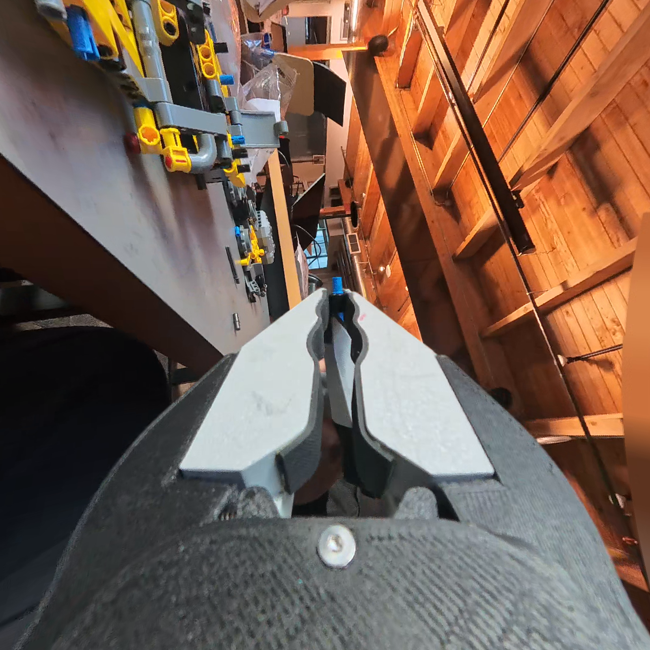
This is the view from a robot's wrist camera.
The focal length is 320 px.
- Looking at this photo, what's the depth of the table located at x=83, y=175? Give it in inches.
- About 3.9 inches.
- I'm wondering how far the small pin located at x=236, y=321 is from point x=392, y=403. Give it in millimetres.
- About 242 millimetres.
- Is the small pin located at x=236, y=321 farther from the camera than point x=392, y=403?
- Yes.
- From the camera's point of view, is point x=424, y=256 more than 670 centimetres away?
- No.
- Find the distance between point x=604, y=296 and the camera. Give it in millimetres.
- About 2737 millimetres.
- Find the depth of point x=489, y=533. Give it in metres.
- About 0.051 metres.
